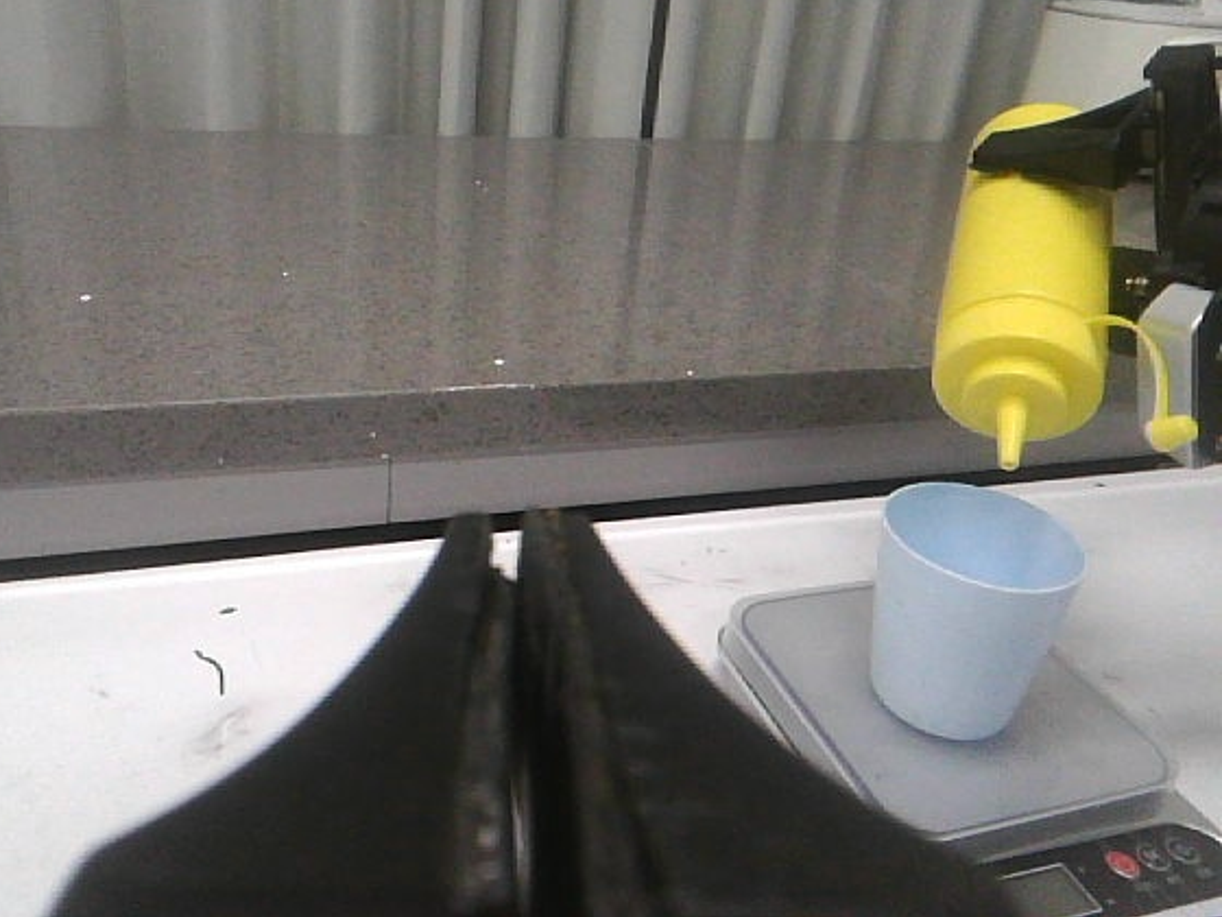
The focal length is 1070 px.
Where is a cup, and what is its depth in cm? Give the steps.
Pixel: (972, 669)
Edge pixels: (948, 736), (993, 489)
Apparent span = √((993 − 948)² + (736 − 489)²) = 251 px
Physical span ≈ 10.1 cm
Distance from the camera = focal length × physical span / apparent span = 1070 × 10.1 / 251 = 43.1 cm
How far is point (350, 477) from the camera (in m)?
0.586
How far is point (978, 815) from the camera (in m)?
0.401
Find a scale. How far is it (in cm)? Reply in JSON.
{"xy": [1063, 804], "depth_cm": 41.0}
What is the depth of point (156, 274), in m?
0.706
